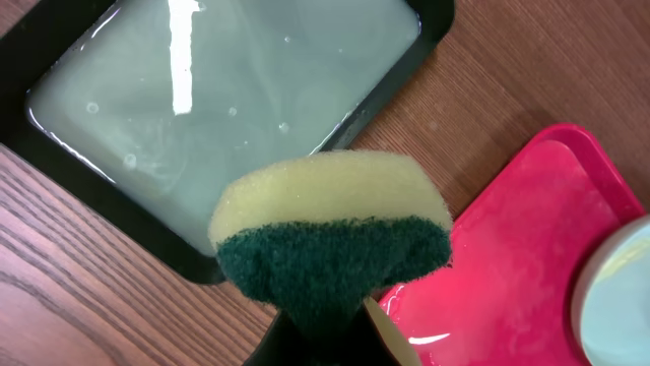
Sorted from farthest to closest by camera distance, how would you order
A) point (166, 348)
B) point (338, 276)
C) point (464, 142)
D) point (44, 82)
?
point (464, 142), point (166, 348), point (44, 82), point (338, 276)

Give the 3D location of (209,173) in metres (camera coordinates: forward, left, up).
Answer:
(0.244, 0.085, 0.008)

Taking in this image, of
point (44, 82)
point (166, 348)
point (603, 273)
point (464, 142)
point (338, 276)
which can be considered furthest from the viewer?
point (603, 273)

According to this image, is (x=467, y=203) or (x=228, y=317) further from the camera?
(x=467, y=203)

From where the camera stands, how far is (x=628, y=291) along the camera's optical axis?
0.332 m

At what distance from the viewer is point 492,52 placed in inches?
11.30

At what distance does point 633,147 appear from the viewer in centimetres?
32.7

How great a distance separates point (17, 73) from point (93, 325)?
0.178 m

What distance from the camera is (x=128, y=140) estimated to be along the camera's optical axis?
0.231 metres

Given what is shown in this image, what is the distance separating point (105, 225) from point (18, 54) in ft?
0.383

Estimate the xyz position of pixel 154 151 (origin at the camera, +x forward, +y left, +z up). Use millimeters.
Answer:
(235, 122, 23)

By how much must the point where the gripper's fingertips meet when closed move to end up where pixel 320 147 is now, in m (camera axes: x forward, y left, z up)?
(0.164, 0.003, 0.062)

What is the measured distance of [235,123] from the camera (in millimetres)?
245

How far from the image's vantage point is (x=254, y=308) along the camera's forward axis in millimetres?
263

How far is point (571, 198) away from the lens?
313mm

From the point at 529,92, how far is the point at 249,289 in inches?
12.83

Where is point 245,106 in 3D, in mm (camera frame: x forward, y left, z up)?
(245, 59, 58)

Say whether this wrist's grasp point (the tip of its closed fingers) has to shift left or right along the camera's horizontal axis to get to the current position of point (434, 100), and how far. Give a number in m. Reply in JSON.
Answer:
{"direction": "right", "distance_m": 0.094}

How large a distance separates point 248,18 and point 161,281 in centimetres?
20.6

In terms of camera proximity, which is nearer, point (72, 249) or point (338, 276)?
point (338, 276)

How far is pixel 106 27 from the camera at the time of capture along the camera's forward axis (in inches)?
8.73

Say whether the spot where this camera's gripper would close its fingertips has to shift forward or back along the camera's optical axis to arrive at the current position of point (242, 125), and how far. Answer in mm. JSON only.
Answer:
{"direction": "forward", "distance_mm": 151}

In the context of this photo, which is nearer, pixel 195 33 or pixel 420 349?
pixel 195 33

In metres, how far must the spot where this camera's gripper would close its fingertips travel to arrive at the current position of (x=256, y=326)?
0.196

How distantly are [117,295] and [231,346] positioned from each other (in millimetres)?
94

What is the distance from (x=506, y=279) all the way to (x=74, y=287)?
35.8 centimetres

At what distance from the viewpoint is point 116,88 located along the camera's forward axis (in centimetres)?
22.6
